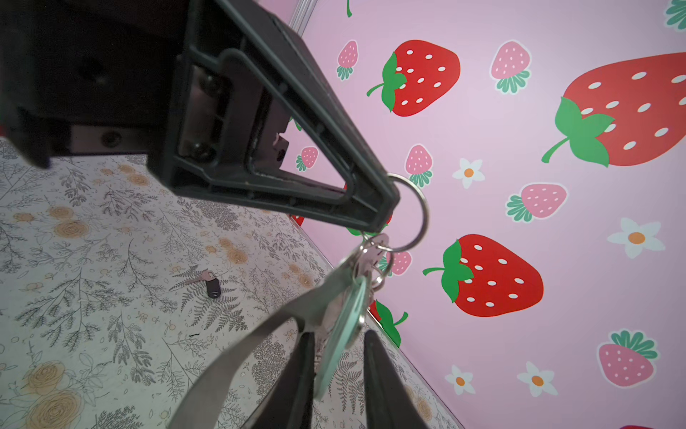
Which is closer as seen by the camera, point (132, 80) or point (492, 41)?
point (132, 80)

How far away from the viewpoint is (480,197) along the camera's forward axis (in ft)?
1.728

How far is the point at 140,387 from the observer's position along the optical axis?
0.984ft

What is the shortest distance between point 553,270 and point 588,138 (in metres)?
0.235

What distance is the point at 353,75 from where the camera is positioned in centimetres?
68.0

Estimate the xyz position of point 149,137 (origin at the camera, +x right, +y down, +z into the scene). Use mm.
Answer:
(-70, -24, 88)

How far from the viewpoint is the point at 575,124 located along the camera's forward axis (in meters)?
0.438

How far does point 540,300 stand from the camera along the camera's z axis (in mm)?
476

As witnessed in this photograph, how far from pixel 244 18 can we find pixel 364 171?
5.2 cm

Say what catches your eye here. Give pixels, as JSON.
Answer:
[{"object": "silver split ring", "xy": [424, 213]}]

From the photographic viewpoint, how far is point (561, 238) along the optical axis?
0.455m

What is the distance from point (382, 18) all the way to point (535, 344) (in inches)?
31.08

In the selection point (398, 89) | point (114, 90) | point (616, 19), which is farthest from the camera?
point (398, 89)

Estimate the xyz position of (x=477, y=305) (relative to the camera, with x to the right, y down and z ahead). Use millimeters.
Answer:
(308, 202, 536)

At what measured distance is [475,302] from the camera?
1.764 feet

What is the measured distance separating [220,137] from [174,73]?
0.070 feet

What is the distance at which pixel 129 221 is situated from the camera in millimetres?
461

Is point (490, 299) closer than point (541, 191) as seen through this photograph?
No
